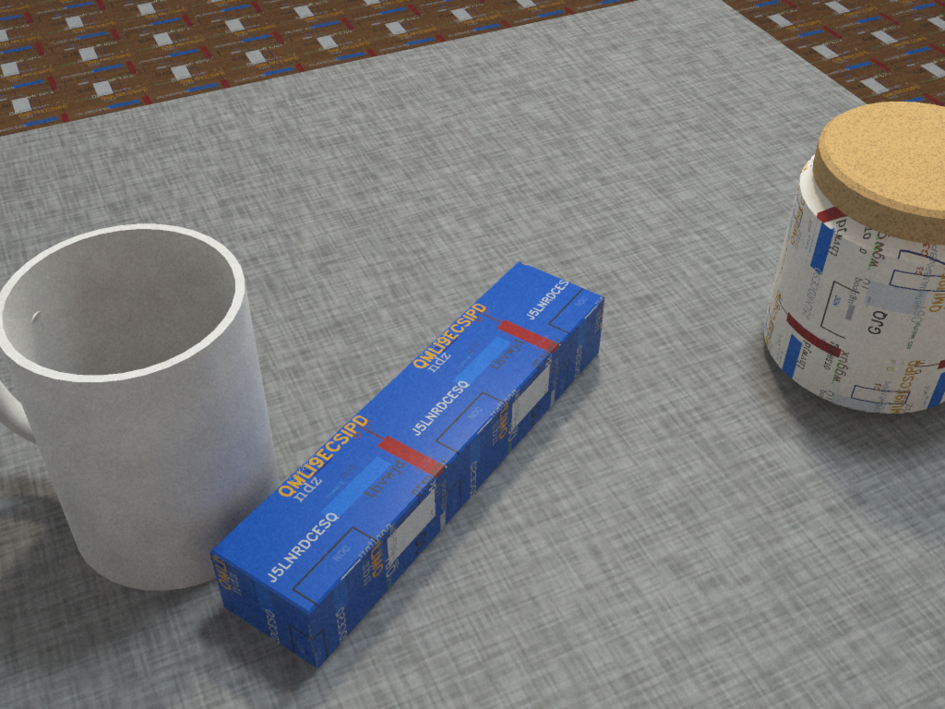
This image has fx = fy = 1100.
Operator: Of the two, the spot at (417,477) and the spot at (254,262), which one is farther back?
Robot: The spot at (254,262)
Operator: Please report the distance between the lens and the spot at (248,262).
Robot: 53.7 centimeters
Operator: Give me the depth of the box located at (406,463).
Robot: 39.8 centimeters
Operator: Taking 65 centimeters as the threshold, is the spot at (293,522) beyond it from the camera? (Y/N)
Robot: N
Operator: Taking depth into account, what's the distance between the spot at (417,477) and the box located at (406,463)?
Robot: 0.8 centimeters
